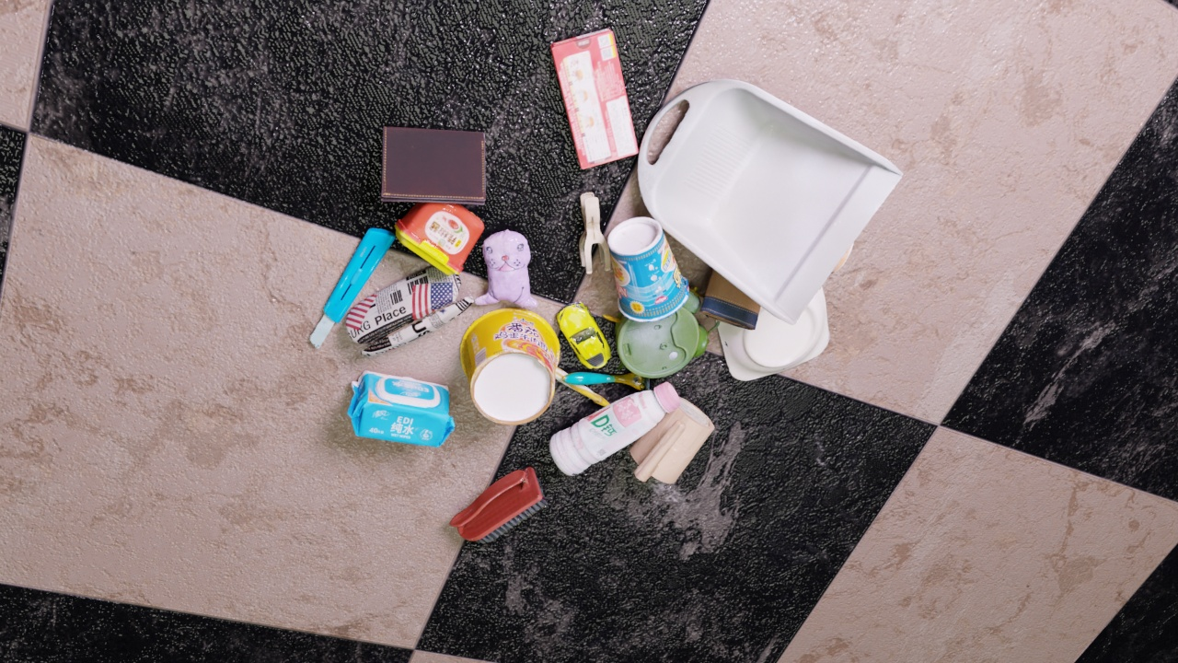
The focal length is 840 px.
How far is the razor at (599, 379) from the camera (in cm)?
120.9
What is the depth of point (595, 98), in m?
1.012
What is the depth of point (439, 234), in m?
1.000
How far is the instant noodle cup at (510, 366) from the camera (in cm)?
112.2
